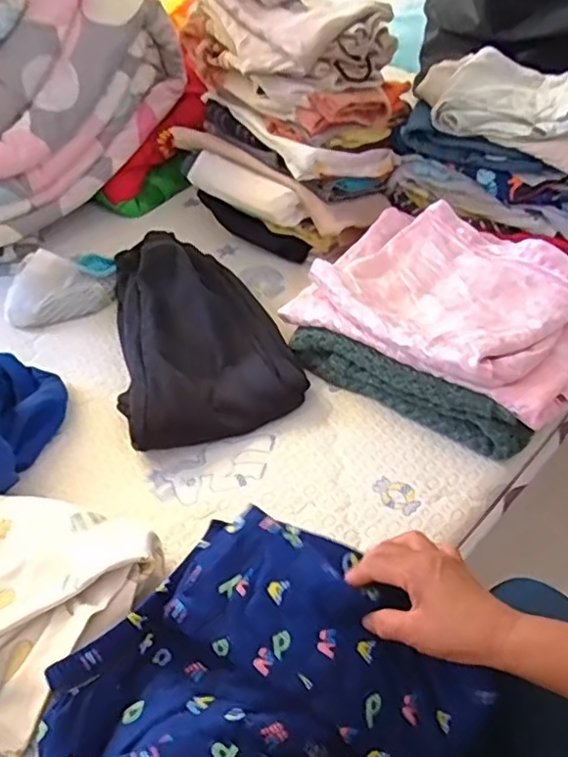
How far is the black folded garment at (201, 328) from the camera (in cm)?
71.8
